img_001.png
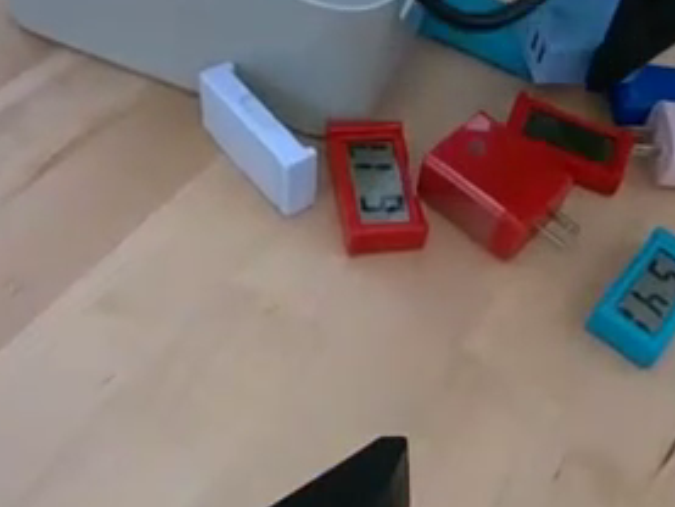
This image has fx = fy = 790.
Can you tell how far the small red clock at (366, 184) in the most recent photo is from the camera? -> It's 36.1 cm away.
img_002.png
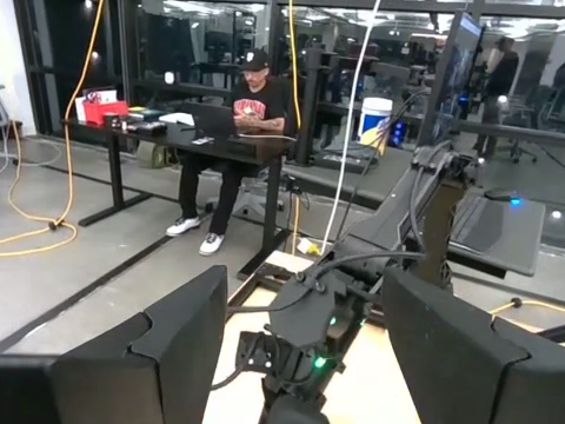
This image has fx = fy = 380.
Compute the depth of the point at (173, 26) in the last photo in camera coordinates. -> I'd estimate 400.1 cm.
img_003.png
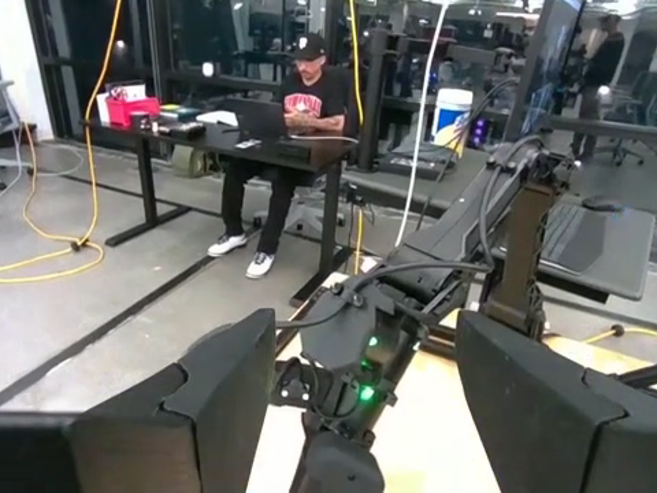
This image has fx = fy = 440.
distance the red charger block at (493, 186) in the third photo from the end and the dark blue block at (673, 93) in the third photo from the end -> They're about 13.5 cm apart.
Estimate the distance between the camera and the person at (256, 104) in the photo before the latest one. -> Roughly 291.9 cm.
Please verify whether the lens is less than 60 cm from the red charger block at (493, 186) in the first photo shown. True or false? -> True.
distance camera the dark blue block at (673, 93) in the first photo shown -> 40.2 cm or so.
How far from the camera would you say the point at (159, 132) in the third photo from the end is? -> That's 38.5 cm.
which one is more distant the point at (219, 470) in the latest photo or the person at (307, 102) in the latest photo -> The person at (307, 102) in the latest photo is the farther one.
